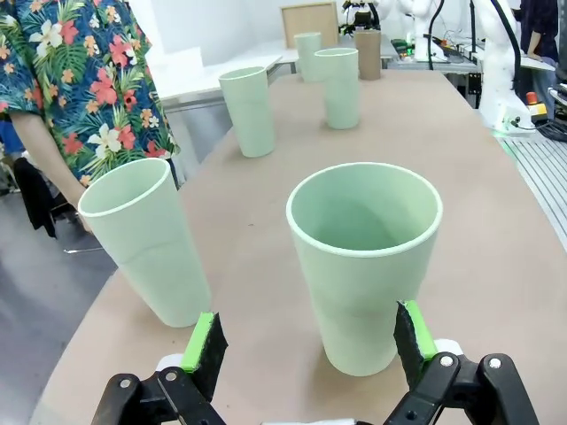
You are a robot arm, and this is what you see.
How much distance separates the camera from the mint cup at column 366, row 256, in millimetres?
Roughly 146 millimetres.

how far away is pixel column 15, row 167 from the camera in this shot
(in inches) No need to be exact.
Pixel column 15, row 167 sits about 64 inches away.

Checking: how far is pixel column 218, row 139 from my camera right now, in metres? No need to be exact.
Approximately 2.55 metres.

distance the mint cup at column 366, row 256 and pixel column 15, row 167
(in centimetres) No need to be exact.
The distance is about 242 centimetres.

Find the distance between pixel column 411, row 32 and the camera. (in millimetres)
It's roughly 2276 millimetres from the lens.

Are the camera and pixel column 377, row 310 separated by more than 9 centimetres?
yes

